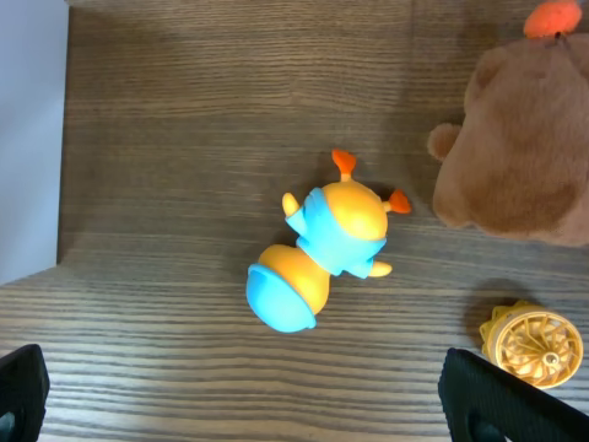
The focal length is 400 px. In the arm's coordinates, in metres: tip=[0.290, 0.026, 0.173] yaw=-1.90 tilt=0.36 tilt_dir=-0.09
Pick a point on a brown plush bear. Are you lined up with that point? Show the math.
Brown plush bear: at (540, 182)
Going straight down, the gripper lands at: (270, 256)
Gap right in the image ≈ 0.127 m
Gap up in the image ≈ 0.046 m
Image right, in the arm's axes = (cos(yaw), sin(yaw)) = (cos(-1.90), sin(-1.90)) = (-0.323, -0.946)
Image up, in the arm's axes = (-sin(yaw), cos(yaw)) = (0.946, -0.323)
Move = gap right × image right + gap up × image up = 0.127 × (-0.323, -0.946) + 0.046 × (0.946, -0.323) = (0.002, -0.135) m
Goal = tip + move = (0.290, 0.026) + (0.002, -0.135) = (0.292, -0.109) m
Length of the move = √(0.002² + (-0.135)²) = 0.135 m
Lined up (within 0.02 m)? 0.135 ≥ 0.02, so no
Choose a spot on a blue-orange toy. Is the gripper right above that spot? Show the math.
Blue-orange toy: at (339, 222)
Going straight down, the gripper lands at: (270, 256)
Gap right in the image ≈ 0.040 m
Gap up in the image ≈ 0.022 m
Image right, in the arm's axes = (cos(yaw), sin(yaw)) = (cos(-1.90), sin(-1.90)) = (-0.323, -0.946)
Image up, in the arm's axes = (-sin(yaw), cos(yaw)) = (0.946, -0.323)
Move = gap right × image right + gap up × image up = 0.040 × (-0.323, -0.946) + 0.022 × (0.946, -0.323) = (0.008, -0.045) m
Goal = tip + move = (0.290, 0.026) + (0.008, -0.045) = (0.298, -0.019) m
Length of the move = √(0.008² + (-0.045)²) = 0.046 m
Lined up (within 0.02 m)? 0.046 ≥ 0.02, so no
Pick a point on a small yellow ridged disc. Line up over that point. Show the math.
Small yellow ridged disc: at (533, 339)
Going straight down, the gripper lands at: (270, 256)
Gap right in the image ≈ 0.162 m
Gap up in the image ≈ -0.049 m
Image right, in the arm's axes = (cos(yaw), sin(yaw)) = (cos(-1.90), sin(-1.90)) = (-0.323, -0.946)
Image up, in the arm's axes = (-sin(yaw), cos(yaw)) = (0.946, -0.323)
Move = gap right × image right + gap up × image up = 0.162 × (-0.323, -0.946) + (-0.049) × (0.946, -0.323) = (-0.099, -0.137) m
Goal = tip + move = (0.290, 0.026) + (-0.099, -0.137) = (0.191, -0.111) m
Length of the move = √((-0.099)² + (-0.137)²) = 0.169 m
Lined up before the move (within 0.02 m)? 0.169 ≥ 0.02, so no
